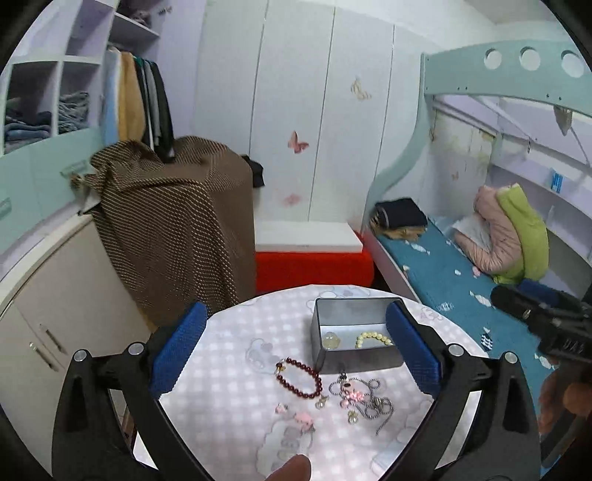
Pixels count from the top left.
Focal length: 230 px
Tell me if the blue cover at (462,281) is nearer to the camera than 170 centimeters.
Yes
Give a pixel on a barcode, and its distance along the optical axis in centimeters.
I can't see the barcode here.
